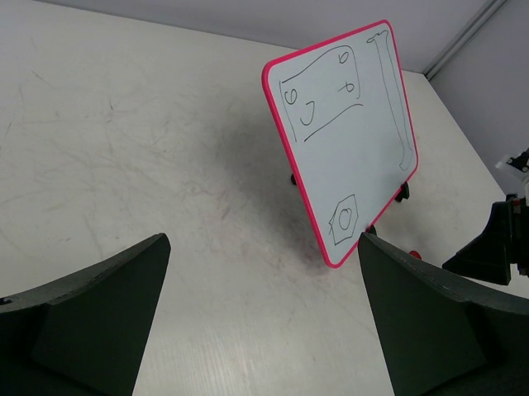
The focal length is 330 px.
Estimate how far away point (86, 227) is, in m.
0.377
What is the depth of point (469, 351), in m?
0.069
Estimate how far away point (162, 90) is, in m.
0.529
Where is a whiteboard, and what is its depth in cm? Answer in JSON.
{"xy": [335, 92], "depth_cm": 43.6}
